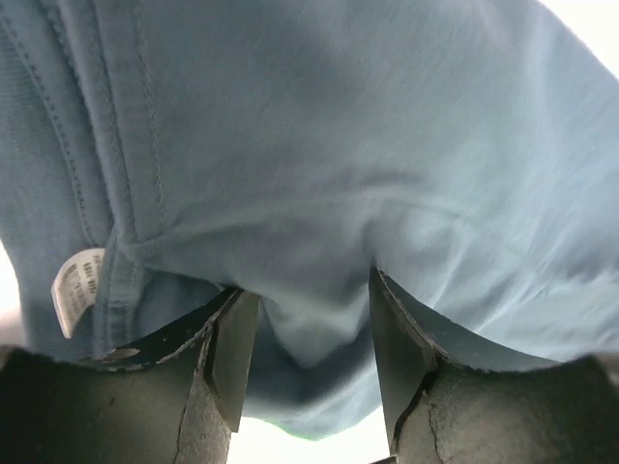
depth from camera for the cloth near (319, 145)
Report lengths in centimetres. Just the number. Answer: 12.0
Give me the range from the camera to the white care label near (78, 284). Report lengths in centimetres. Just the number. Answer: 11.3
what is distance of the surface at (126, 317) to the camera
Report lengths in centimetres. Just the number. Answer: 12.3
